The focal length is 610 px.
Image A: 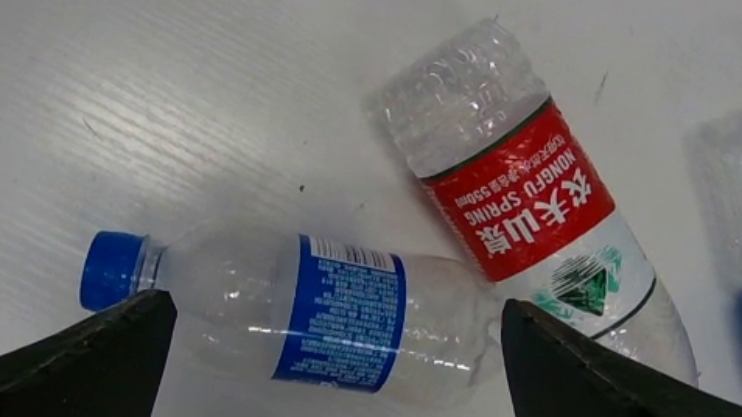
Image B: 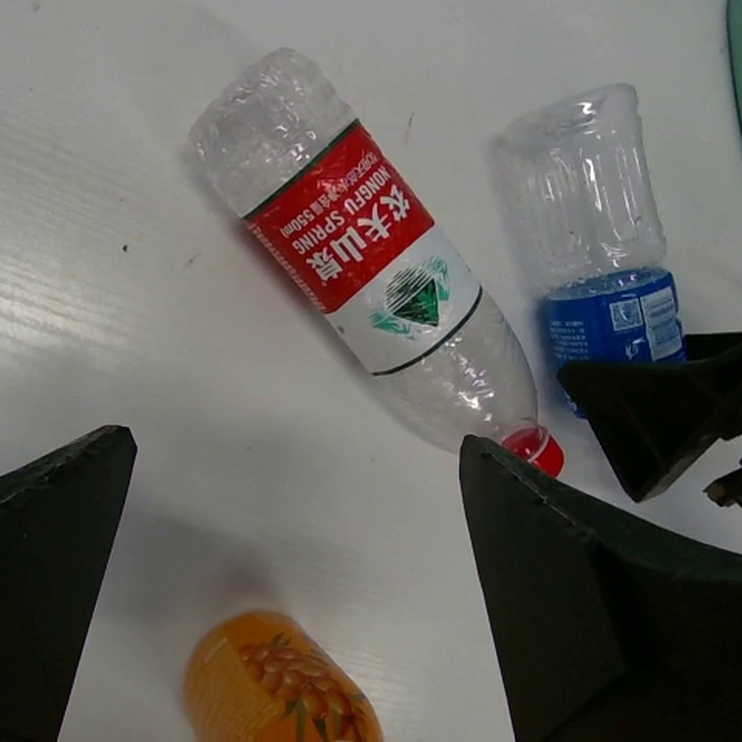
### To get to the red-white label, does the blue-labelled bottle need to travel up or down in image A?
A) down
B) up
B

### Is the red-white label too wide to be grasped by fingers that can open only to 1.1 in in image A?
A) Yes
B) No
A

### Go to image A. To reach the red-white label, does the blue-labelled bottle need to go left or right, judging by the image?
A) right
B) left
A

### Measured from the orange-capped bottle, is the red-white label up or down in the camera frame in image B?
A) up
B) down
A

